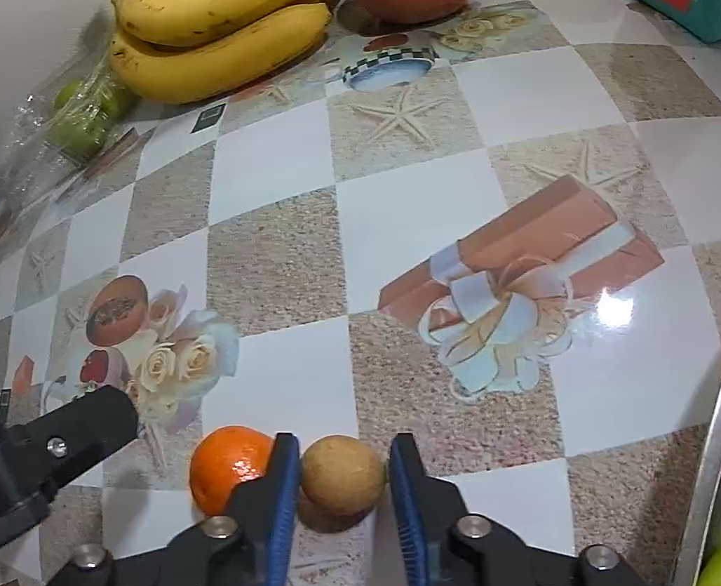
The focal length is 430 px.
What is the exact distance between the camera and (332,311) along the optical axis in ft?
0.533

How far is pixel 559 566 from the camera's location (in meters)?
0.066

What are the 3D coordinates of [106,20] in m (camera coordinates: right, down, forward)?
(-0.239, -0.276, 0.305)

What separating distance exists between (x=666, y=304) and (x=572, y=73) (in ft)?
0.400

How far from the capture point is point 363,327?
155 millimetres

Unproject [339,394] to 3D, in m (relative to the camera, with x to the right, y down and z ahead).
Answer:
(-0.007, 0.036, 0.149)

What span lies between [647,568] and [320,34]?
0.989 ft

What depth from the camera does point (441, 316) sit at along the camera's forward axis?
0.147 metres

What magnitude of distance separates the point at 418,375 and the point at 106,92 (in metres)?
0.315

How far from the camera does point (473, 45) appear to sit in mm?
200

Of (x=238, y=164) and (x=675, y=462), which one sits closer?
(x=675, y=462)

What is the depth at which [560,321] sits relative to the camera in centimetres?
13.3

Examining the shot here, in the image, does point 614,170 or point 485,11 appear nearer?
point 614,170

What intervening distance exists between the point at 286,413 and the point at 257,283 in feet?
0.191

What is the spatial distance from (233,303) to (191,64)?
0.173 meters

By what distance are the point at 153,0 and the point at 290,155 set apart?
172 millimetres

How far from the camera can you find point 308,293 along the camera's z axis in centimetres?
17.0

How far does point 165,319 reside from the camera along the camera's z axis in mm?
190

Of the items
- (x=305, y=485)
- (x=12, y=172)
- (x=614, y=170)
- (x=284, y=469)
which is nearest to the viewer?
(x=284, y=469)

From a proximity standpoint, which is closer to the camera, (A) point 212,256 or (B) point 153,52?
(A) point 212,256

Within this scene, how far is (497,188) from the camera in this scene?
16.1 cm

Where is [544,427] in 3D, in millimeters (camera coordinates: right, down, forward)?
(59, 41, 122)

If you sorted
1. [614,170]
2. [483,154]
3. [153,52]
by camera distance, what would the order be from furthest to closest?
[153,52] > [483,154] > [614,170]
